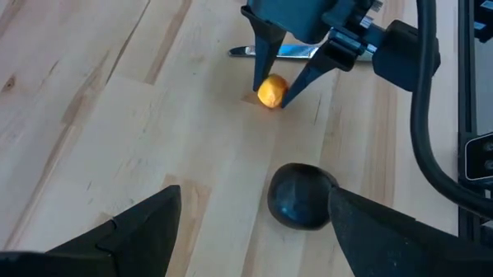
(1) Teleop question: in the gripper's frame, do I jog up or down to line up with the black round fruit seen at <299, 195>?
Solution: Down.
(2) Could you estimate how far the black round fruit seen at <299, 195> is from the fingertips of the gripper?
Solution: 0.097 meters.
